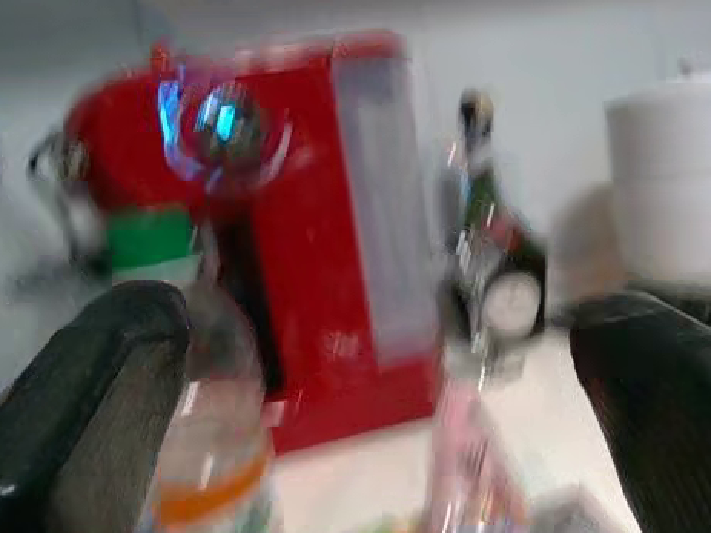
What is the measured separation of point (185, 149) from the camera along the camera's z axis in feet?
1.330

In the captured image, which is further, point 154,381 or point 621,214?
point 621,214

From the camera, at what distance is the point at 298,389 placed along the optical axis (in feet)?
1.468

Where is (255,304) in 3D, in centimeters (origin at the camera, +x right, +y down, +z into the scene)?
(-7.5, 2.9, 46.6)

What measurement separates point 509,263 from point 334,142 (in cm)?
23.1

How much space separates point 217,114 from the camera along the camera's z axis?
408 millimetres

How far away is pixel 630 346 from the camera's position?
8.4cm

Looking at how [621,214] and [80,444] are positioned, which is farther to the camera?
[621,214]

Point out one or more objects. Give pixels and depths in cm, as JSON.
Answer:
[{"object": "red machine", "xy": [301, 223], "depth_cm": 43.5}, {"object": "green-capped bottle", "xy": [214, 424], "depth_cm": 21.4}]

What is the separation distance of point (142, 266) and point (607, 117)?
0.501 metres

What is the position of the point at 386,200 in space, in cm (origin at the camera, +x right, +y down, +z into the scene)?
(2.1, -4.7, 45.3)

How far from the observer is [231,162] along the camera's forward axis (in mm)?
414

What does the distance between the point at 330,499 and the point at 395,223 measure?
0.194 m

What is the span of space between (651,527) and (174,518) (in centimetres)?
16.4

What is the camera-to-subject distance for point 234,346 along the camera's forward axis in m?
0.225

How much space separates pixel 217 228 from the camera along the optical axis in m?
0.459

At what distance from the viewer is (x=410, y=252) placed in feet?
1.535

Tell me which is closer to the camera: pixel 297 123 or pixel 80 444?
pixel 80 444
